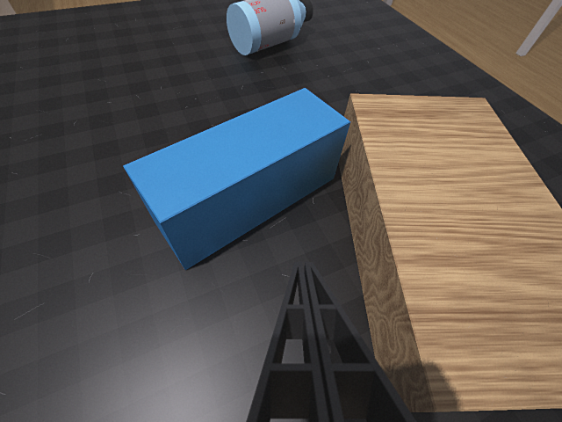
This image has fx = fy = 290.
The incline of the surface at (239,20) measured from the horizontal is 90 deg.
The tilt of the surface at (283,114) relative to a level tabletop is 0 deg.
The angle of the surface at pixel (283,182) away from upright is 0 deg.
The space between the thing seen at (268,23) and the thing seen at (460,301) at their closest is 19.8 cm.
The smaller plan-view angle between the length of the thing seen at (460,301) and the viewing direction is 6 deg.
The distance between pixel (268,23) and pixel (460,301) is 40.4 cm.
